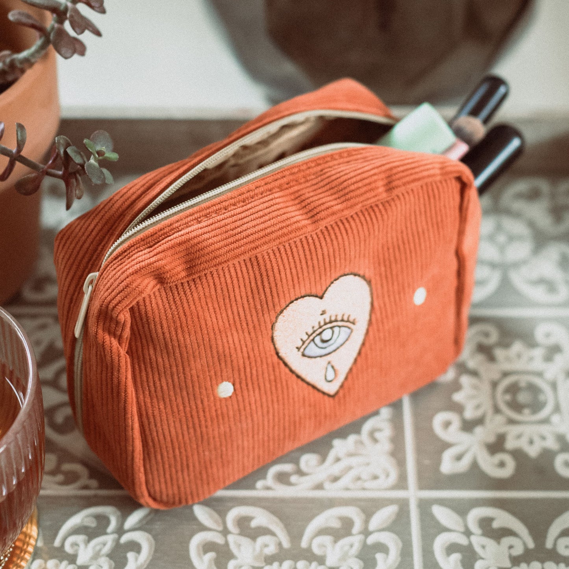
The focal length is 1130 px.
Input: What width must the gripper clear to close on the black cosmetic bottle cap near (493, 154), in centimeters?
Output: 2.3 centimeters
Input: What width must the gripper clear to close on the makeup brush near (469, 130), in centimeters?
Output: 2.0 centimeters
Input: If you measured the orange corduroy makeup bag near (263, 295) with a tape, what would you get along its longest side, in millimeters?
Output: 245 millimeters
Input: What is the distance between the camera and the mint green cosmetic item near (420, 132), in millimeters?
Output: 649 millimeters
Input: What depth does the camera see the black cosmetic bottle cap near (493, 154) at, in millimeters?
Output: 664 millimeters
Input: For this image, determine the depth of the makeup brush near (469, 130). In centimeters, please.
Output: 66.0 centimeters
